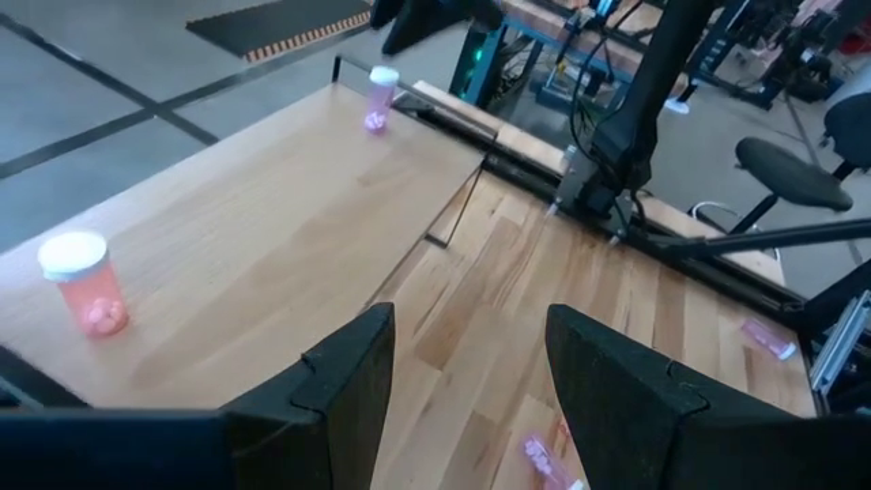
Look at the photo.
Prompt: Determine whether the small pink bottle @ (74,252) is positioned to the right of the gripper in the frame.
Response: no

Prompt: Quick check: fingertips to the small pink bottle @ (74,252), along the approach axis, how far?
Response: 0.104 m

